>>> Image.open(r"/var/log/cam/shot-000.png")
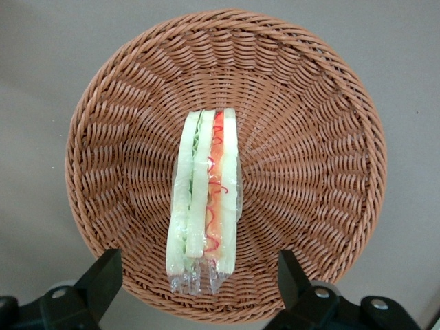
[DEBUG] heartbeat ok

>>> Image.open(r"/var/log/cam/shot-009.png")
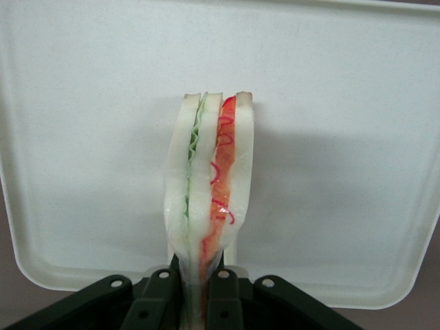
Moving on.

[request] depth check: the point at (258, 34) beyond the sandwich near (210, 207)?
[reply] Yep.
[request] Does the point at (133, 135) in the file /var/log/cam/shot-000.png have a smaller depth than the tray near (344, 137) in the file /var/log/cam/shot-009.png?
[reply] Nope.
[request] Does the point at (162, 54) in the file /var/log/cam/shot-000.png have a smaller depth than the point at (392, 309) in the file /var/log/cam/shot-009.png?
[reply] Yep.
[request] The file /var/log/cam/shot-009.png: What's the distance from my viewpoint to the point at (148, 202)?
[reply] Roughly 9.5 inches.
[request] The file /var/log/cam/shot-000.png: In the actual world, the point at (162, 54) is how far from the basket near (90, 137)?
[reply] Roughly 4.0 inches.
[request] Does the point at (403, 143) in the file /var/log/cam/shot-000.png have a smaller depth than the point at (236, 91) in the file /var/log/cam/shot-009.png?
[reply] Nope.
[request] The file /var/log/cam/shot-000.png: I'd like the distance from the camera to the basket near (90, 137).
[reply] Roughly 9.8 inches.
